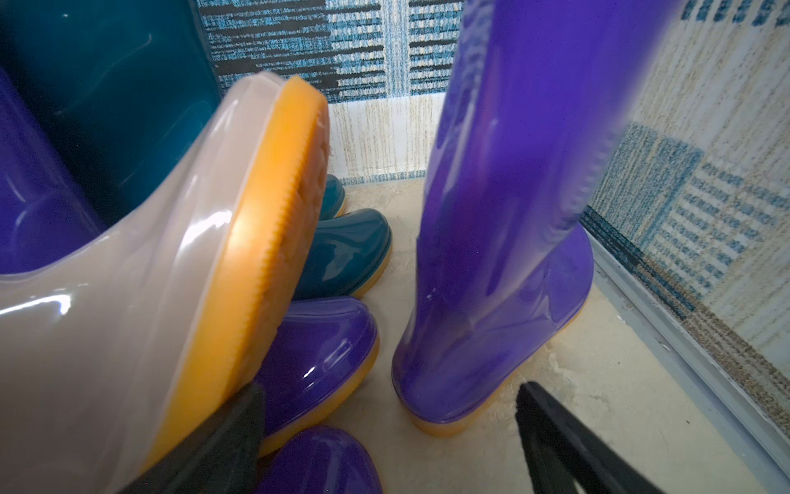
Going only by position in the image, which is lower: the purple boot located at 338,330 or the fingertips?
the fingertips
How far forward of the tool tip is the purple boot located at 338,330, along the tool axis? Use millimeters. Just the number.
67
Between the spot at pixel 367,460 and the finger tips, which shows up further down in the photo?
the spot at pixel 367,460
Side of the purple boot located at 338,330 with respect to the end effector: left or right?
left
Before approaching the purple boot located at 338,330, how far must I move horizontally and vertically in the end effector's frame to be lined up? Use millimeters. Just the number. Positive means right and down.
(-33, 32)
